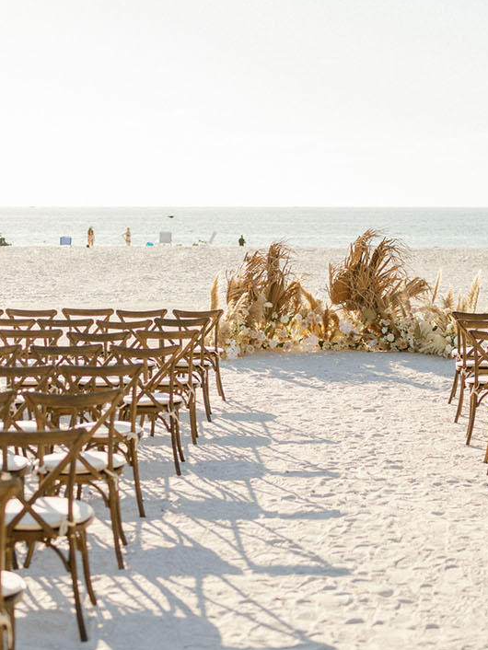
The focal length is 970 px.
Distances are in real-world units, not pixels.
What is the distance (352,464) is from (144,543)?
7.72 feet

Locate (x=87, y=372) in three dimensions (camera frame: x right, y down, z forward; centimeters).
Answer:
(-97, 29, 622)

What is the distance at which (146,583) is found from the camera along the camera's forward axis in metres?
5.35

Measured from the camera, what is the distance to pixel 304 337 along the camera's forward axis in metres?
14.4

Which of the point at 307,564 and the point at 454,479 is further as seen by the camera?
the point at 454,479

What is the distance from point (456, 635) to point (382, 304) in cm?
1039

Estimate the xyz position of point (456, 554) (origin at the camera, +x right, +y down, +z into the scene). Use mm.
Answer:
(1234, 1332, 5661)

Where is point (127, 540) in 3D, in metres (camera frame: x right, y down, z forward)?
(-0.70, 1.30, 6.09)

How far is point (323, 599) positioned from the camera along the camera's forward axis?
16.3 feet

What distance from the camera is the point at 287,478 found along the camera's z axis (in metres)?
7.46

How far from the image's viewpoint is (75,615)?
16.2ft

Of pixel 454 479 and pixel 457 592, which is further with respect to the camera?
pixel 454 479

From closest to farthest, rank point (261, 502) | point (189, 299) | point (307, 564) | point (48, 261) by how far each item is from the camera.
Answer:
1. point (307, 564)
2. point (261, 502)
3. point (189, 299)
4. point (48, 261)

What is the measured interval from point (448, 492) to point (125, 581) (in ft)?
8.81

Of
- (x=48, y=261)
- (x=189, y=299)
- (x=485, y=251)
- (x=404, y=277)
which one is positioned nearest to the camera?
(x=404, y=277)

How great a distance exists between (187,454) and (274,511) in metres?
1.91

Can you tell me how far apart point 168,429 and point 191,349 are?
963 mm

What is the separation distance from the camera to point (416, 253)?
4676 centimetres

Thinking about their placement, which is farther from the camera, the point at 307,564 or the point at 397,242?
the point at 397,242

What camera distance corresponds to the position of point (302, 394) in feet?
36.3

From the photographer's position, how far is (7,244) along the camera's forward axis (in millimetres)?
54768

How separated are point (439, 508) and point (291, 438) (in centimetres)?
242

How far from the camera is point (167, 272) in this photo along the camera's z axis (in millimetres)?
30610
